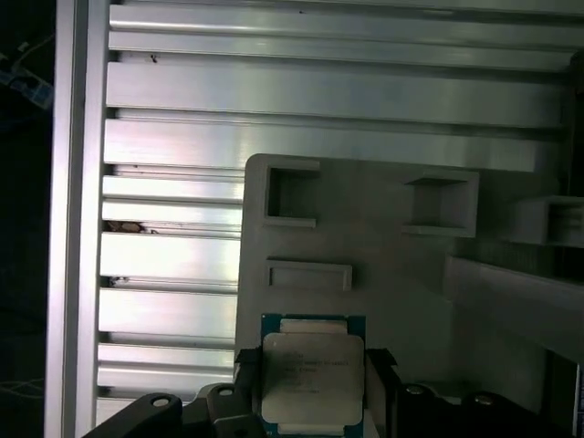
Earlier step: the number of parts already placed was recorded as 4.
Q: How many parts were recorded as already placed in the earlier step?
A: It was recorded that 4 parts had already been placed.
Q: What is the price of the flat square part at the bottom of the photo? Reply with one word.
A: Unknown
Q: What's the z-distance of the spot at (362, 80) from the camera, in inches? Number only.
A: 9.8
Q: How much distance lies between the spot at (362, 80) and the grey moulded holder plate at (392, 274), point to point, in inches? Number only.
A: 5.3
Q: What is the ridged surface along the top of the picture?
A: Silvery metal slats or profiles
Q: How far from the camera would you say the grey moulded holder plate at (392, 274) is, in inches? Number only.
A: 9.7
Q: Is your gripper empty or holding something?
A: My gripper is holding a square, chip-like part.
Q: If I'm looking through this camera, how far away is the spot at (160, 300), in inches? Number only.
A: 10.0
